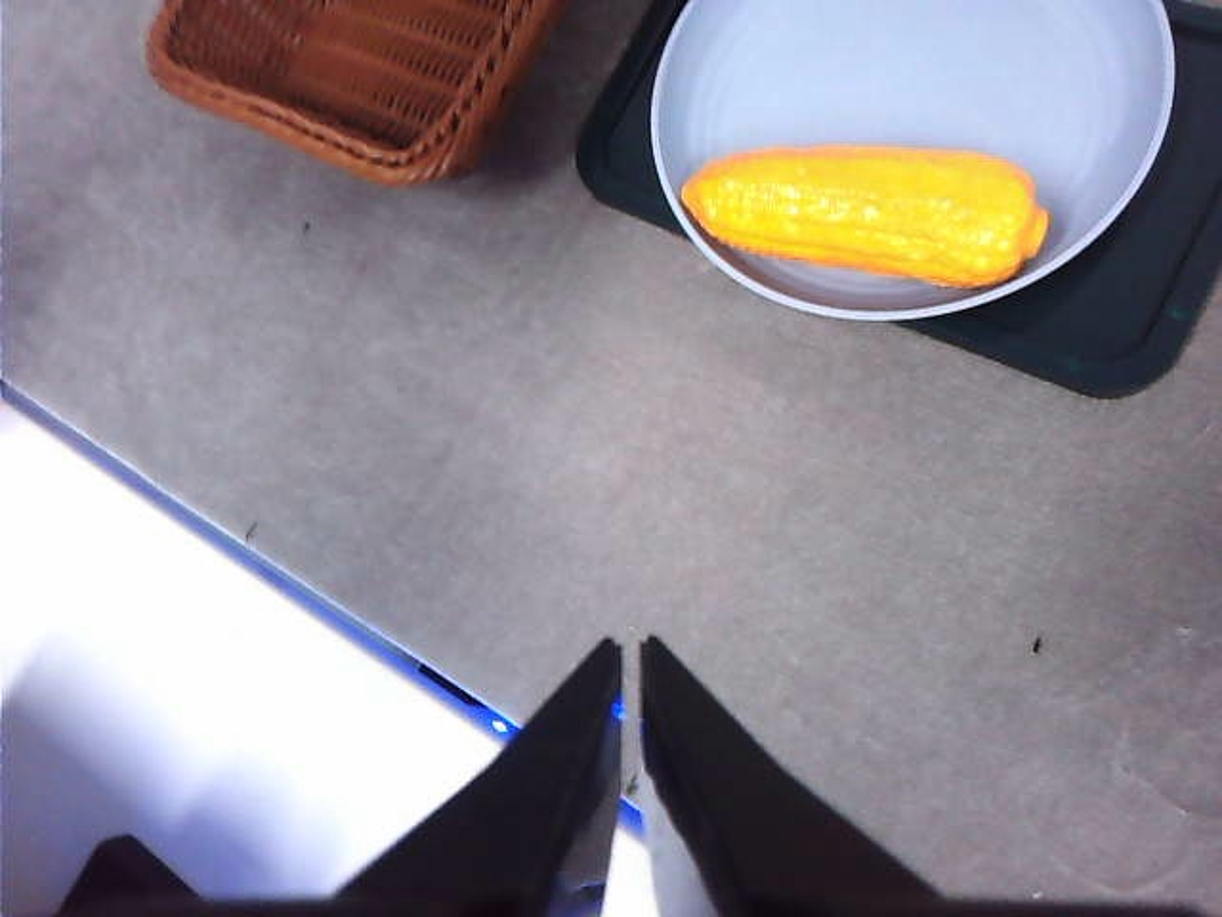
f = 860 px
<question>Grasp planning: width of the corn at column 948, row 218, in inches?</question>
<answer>1.7</answer>
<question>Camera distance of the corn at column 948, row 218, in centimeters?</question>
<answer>30.7</answer>
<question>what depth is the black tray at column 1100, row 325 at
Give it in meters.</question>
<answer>0.331</answer>
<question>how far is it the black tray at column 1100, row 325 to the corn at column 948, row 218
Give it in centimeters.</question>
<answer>7.9</answer>
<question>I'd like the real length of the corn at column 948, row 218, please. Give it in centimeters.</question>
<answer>13.7</answer>
